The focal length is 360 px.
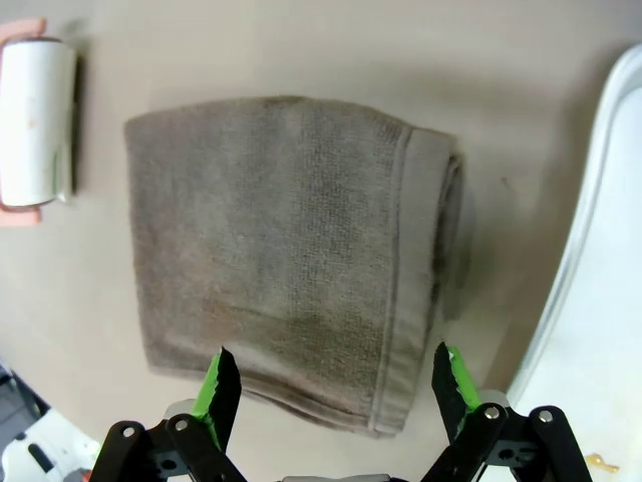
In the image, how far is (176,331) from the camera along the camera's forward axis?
0.202 meters

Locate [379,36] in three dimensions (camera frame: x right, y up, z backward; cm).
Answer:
(2.5, 8.8, -13.5)

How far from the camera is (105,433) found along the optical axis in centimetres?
33.2

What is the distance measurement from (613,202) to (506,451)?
110mm

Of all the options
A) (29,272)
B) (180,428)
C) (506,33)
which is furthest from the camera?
(29,272)

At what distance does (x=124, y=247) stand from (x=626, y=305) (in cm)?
29.0

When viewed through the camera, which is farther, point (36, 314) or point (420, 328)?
point (36, 314)

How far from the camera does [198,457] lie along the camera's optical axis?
0.081 meters

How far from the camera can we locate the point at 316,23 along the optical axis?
0.464ft

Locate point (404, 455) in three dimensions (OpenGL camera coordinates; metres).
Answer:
(0.052, -0.128, -0.197)

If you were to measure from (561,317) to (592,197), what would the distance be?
6.4cm

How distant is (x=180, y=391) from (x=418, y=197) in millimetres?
222

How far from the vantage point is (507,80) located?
4.89 inches

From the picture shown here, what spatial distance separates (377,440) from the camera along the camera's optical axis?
0.655 ft

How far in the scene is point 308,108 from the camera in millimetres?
146

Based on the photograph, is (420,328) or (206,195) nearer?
(420,328)

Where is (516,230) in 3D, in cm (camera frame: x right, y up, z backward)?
(8.3, 0.7, -14.1)

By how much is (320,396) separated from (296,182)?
10.9 centimetres

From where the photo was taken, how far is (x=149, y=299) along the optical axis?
201 mm

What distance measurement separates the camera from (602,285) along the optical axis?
130mm

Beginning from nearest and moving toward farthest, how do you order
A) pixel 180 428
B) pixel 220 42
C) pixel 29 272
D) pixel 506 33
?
pixel 180 428 < pixel 506 33 < pixel 220 42 < pixel 29 272

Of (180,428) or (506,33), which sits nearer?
(180,428)

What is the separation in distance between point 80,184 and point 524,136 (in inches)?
10.61
